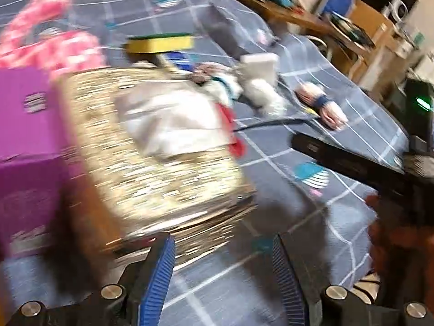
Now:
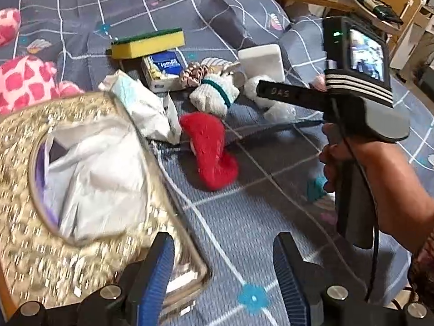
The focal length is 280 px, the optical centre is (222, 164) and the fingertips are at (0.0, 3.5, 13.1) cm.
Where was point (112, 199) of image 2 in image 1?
[195, 134]
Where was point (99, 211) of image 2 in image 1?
[184, 141]
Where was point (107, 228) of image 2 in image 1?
[194, 150]
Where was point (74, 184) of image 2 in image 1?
[156, 124]
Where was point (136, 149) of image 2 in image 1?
[207, 104]
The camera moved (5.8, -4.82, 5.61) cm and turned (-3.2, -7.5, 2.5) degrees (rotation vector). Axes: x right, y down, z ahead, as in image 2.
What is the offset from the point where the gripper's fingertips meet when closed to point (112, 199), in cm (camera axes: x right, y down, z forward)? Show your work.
In image 1: (195, 134)
Lens distortion: small
Without the rotation = (195, 134) rotated by (3.2, 7.5, -2.5) degrees = (230, 119)
Parallax in x = 230 - 112 = 118 px
Pixels from centre = 230 - 222 = 8 px
Depth = (focal length * move right - pixels from centre * move ahead) / parallax = (280 * 5.8 - 8 * 5.61) / 118 = (1624 - 44.88) / 118 = 1579.12 / 118 = 13.4 cm
Right of the camera: about -5.6 cm
Down from the camera: about 1.8 cm
From the fingertips = (right, down, depth) - fingertips = (-5.6, 1.8, 13.4) - (0.0, 3.5, 13.1) = (-5.6, -1.7, 0.3) cm
Between the fingers? no
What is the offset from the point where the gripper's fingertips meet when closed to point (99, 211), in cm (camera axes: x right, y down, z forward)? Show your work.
In image 1: (184, 141)
Lens distortion: too large to triangulate
Depth by eye: about 12.8 cm
Right of the camera: about -6.1 cm
Down from the camera: about 2.4 cm
From the fingertips = (right, down, depth) - fingertips = (-6.1, 2.4, 12.8) - (0.0, 3.5, 13.1) = (-6.1, -1.1, -0.3) cm
Between the fingers? no
